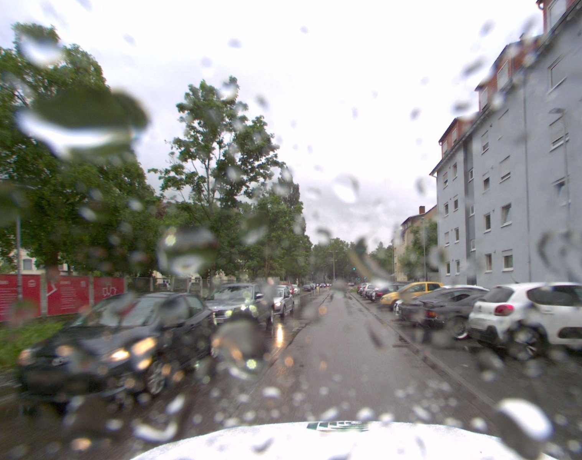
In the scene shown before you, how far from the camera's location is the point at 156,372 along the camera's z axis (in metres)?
5.20

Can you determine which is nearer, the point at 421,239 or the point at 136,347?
the point at 136,347

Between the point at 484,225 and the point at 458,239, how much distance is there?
5.83m

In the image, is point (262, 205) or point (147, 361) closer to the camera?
point (147, 361)

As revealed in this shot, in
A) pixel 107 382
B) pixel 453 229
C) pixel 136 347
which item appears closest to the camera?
pixel 107 382

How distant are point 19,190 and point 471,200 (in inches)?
1083

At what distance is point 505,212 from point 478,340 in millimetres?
17360

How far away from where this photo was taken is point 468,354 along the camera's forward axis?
7044 millimetres

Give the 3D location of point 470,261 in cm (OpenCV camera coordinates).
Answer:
(1439, 245, 2816)

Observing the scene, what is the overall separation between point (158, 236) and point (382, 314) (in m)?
12.1

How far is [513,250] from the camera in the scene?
2053 cm

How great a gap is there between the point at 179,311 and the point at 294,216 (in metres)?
27.5

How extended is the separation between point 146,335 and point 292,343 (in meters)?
4.85

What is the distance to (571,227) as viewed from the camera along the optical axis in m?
15.1

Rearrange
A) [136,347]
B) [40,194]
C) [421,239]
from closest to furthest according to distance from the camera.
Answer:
[136,347], [40,194], [421,239]

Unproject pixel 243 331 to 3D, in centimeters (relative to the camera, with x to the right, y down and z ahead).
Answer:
(-139, 305, 1117)

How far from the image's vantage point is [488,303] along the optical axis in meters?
7.03

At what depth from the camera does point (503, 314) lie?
6.61 m

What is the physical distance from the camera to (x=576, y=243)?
48.6 feet

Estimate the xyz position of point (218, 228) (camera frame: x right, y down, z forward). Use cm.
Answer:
(-329, 2, 1828)

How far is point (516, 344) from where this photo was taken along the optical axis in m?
6.42

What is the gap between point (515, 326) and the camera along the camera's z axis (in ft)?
21.7

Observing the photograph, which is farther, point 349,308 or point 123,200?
point 349,308
